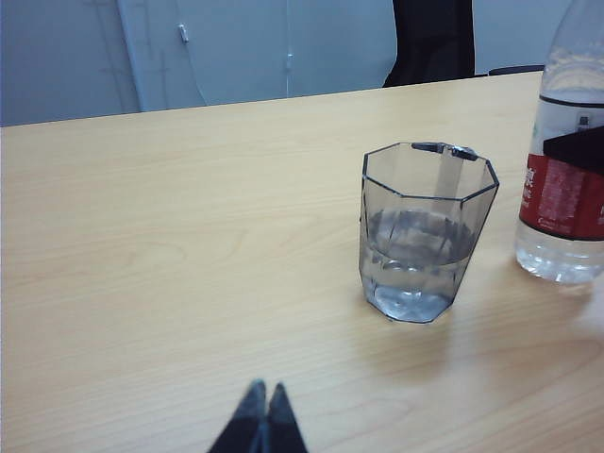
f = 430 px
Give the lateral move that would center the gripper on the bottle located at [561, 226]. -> 17.5 cm to the right.
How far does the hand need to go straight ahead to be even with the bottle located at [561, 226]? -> 18.9 cm.
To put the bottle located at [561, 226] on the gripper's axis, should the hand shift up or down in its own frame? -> Down.
